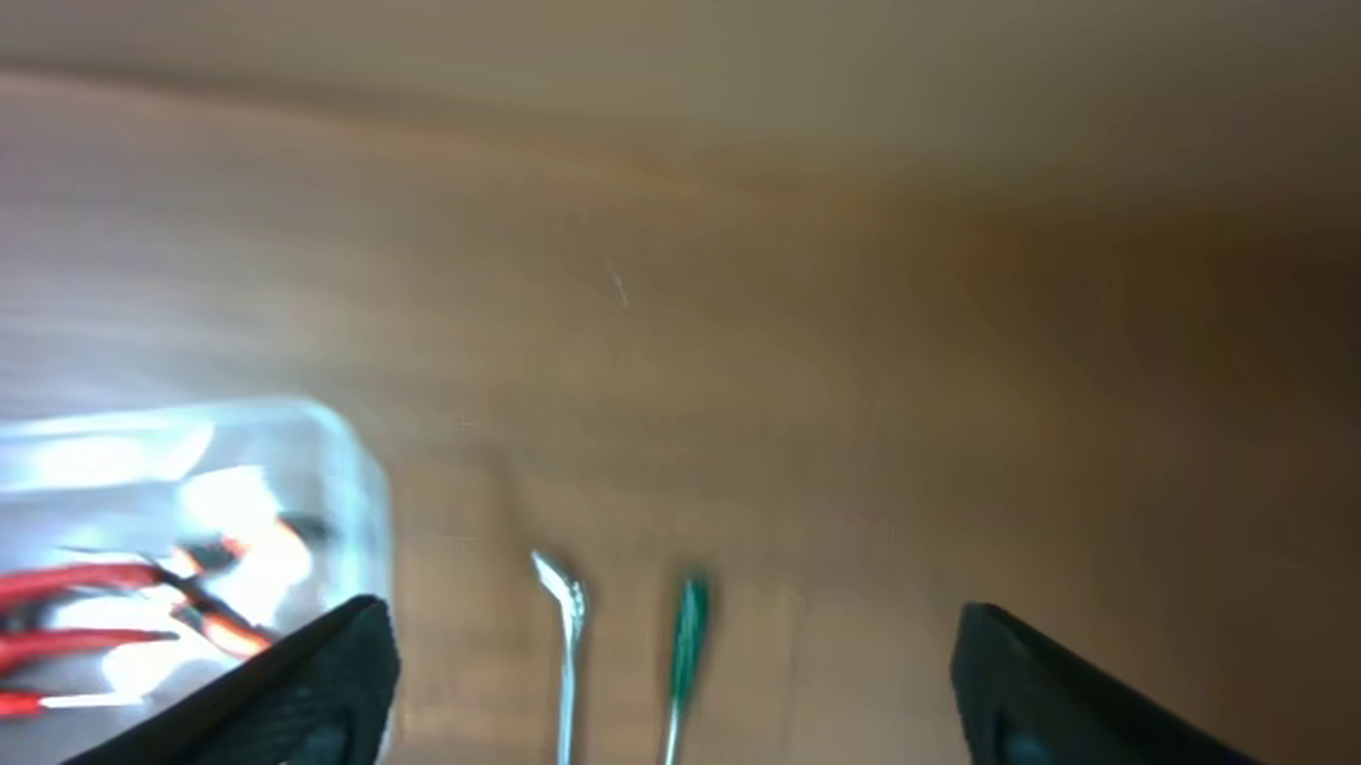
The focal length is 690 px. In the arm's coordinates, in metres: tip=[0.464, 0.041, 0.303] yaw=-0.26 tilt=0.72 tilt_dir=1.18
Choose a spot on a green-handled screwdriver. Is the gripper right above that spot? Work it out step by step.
Green-handled screwdriver: pixel (692, 617)
Going straight down, the gripper lands at: (614, 591)
Offset right in the image ~ 0.045 m
Offset up in the image ~ -0.014 m
Image right, in the arm's axes = (cos(yaw), sin(yaw)) = (cos(-0.26), sin(-0.26)) = (0.966, -0.257)
Image up, in the arm's axes = (-sin(yaw), cos(yaw)) = (0.257, 0.966)
Move = offset right * image right + offset up * image up = 0.045 * (0.966, -0.257) + (-0.014) * (0.257, 0.966) = (0.040, -0.025) m
Goal = tip + move = (0.464, 0.041) + (0.040, -0.025) = (0.504, 0.016) m
Distance to move = sqrt(0.040**2 + (-0.025)**2) = 0.047 m
Lined up (within 0.02 m)? 0.047 >= 0.02, so no
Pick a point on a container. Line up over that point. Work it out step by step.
Container: pixel (130, 485)
Going straight down, the gripper lands at: (614, 591)
Offset right in the image ~ -0.276 m
Offset up in the image ~ 0.054 m
Image right, in the arm's axes = (cos(yaw), sin(yaw)) = (cos(-0.26), sin(-0.26)) = (0.966, -0.257)
Image up, in the arm's axes = (-sin(yaw), cos(yaw)) = (0.257, 0.966)
Move = offset right * image right + offset up * image up = -0.276 * (0.966, -0.257) + 0.054 * (0.257, 0.966) = (-0.253, 0.123) m
Goal = tip + move = (0.464, 0.041) + (-0.253, 0.123) = (0.211, 0.164) m
Distance to move = sqrt((-0.253)**2 + 0.123**2) = 0.281 m
Lined up before moving (within 0.02 m)? 0.281 >= 0.02, so no
